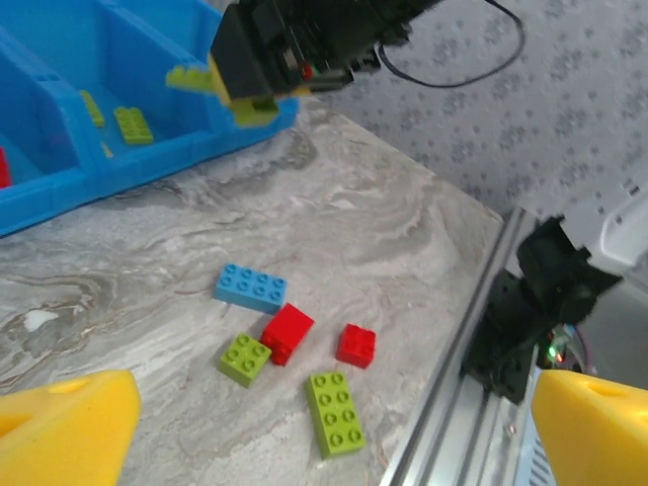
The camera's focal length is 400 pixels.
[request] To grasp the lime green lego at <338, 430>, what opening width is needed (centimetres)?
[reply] Something like 3.4 centimetres.
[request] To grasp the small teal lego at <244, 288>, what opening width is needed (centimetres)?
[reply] Something like 3.5 centimetres.
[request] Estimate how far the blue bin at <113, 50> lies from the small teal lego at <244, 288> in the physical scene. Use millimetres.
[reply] Straight line: 377 millimetres.
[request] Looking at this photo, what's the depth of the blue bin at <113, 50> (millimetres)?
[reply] The blue bin at <113, 50> sits about 505 millimetres away.
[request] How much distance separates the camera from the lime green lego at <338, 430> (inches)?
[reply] 12.3 inches, roughly.
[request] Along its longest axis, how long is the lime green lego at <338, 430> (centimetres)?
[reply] It comes to about 6.2 centimetres.
